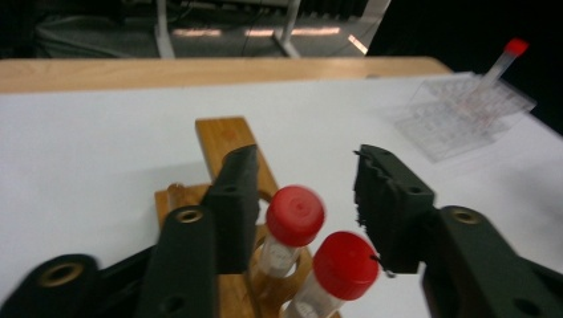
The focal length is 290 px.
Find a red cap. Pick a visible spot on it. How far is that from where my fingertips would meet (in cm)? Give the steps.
Where the fingertips would meet: at (306, 178), depth ≈ 11.4 cm
Red cap: at (344, 265), depth ≈ 9.2 cm
Forward = object depth − fingertip depth = 9.2 − 11.4 = -2.2 cm
Right of the fingertips ≈ 1.1 cm
Down from the fingertips ≈ 2.7 cm
Total distance = √(forward² + right² + down²) = √((-2.2)² + 1.1² + 2.7²) = 3.7 cm
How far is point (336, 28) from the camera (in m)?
2.324
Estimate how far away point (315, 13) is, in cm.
233.9
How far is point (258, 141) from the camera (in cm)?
31.8
